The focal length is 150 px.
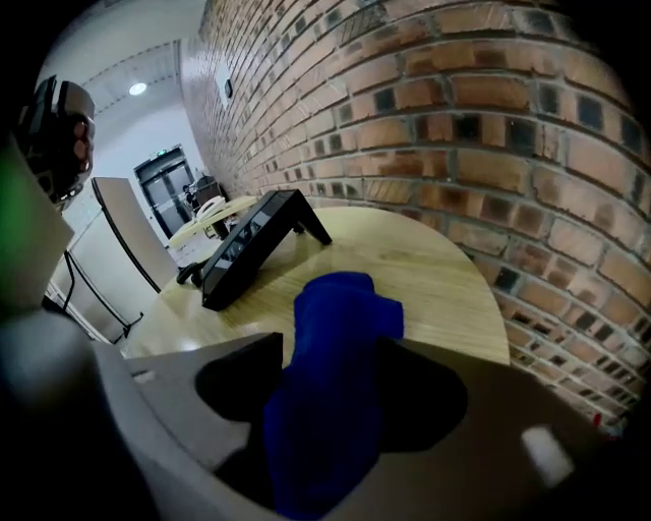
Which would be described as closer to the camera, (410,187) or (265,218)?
(265,218)

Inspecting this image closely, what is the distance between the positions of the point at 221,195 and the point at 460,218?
306.6 centimetres

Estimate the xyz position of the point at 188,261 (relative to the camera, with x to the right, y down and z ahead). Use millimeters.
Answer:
(-2594, 20, 2306)

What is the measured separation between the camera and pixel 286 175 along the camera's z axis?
583mm

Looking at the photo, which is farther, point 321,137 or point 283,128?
point 283,128

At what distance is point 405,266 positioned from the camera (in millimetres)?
177

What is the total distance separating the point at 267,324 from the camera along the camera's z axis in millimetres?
153

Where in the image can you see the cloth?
(342,305)

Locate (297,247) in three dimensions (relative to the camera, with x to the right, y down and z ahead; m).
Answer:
(-0.054, -0.022, 0.276)

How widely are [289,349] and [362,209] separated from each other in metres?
0.346

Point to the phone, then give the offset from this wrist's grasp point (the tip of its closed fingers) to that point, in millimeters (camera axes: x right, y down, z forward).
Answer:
(250, 249), offset (-87, -65, 70)

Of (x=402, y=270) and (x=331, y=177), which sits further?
(x=331, y=177)

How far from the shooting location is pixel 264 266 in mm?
251

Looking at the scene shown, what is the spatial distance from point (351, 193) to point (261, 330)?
37.8 cm

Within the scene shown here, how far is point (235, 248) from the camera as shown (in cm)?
18.8

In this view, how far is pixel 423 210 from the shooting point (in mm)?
271

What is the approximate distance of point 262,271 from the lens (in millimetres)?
238

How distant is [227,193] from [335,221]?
2.660 m

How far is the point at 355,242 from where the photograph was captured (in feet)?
0.808
